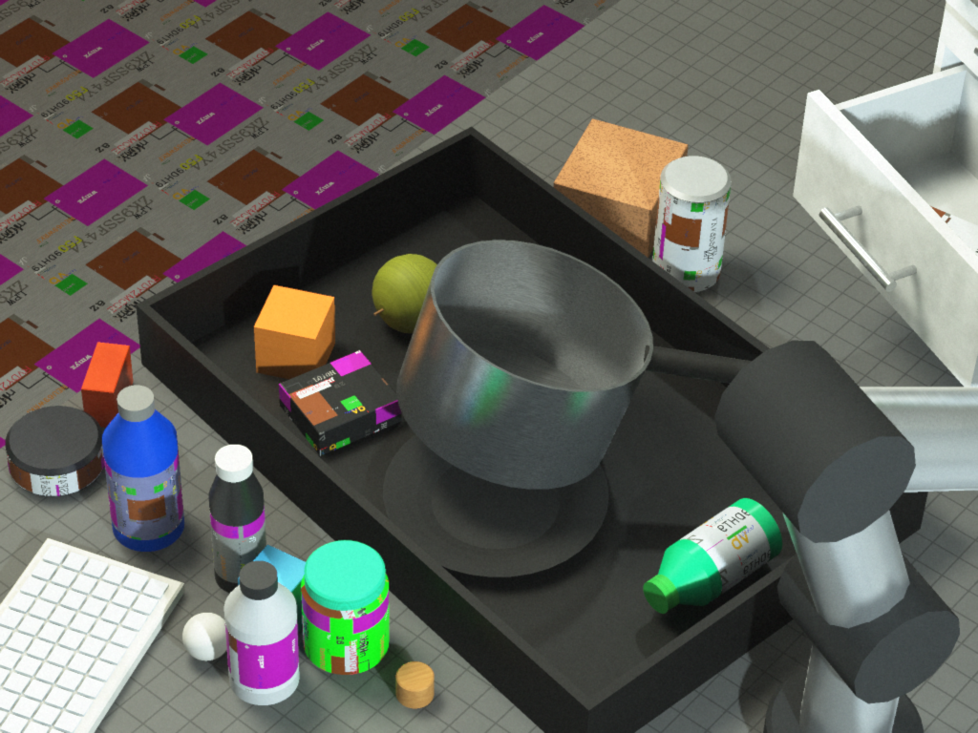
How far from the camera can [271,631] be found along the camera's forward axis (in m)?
2.00

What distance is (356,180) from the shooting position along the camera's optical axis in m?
3.46

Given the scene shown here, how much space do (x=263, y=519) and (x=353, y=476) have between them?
0.16 metres

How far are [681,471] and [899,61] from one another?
26.01 inches

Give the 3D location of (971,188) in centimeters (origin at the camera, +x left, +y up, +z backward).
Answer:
(-44.1, 16.3, -232.2)

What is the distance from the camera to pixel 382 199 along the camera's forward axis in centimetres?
243.4

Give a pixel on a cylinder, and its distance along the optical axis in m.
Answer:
[414,684], 2.049 m

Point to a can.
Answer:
(692,220)

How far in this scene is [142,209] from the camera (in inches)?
134.08

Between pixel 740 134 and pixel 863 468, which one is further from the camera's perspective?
pixel 740 134

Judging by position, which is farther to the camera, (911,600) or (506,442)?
(506,442)

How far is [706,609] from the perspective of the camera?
84.29 inches

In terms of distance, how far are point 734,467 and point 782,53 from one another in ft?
2.02

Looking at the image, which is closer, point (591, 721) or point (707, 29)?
point (591, 721)

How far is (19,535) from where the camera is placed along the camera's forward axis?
2.19m

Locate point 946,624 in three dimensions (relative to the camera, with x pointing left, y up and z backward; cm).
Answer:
(-34.0, -19.2, -188.6)

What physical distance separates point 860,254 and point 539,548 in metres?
0.37

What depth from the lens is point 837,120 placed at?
7.216ft

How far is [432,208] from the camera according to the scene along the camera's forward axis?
249.6 centimetres
